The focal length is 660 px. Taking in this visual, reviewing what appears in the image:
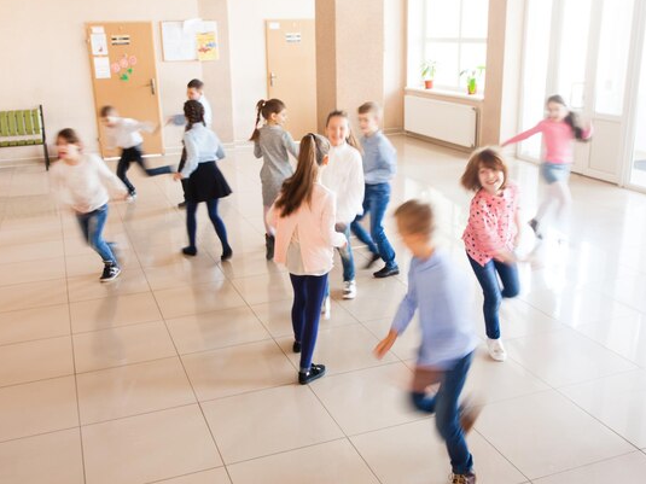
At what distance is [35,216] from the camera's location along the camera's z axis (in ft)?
25.4

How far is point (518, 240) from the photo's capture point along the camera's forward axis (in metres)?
3.94

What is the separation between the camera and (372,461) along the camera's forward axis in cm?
312

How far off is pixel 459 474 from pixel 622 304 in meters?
2.62

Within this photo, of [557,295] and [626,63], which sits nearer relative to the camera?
[557,295]

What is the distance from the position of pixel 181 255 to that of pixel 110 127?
223 centimetres

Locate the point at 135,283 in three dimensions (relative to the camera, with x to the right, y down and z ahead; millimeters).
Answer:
(-1573, 345, 5508)

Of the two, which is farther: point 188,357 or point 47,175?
point 47,175

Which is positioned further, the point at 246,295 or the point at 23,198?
the point at 23,198

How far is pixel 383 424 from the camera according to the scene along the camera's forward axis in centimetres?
342

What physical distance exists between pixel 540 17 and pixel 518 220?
274 inches

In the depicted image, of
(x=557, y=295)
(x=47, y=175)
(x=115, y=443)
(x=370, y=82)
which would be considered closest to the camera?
(x=115, y=443)

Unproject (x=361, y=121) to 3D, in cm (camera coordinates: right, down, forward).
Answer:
(30, -93, 508)

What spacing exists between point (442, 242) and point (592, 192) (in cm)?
301

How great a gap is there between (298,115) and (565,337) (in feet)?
29.5

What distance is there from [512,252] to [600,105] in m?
5.86

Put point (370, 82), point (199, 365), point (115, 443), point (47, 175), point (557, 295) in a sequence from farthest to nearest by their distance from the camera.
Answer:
point (47, 175)
point (370, 82)
point (557, 295)
point (199, 365)
point (115, 443)

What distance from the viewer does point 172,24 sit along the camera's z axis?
11291 mm

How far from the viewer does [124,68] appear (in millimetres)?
11159

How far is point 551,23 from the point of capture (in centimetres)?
946

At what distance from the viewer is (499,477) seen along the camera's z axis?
118 inches

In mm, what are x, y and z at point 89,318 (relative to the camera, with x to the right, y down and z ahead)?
(-1723, 562, 4837)

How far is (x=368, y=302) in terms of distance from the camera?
16.4ft
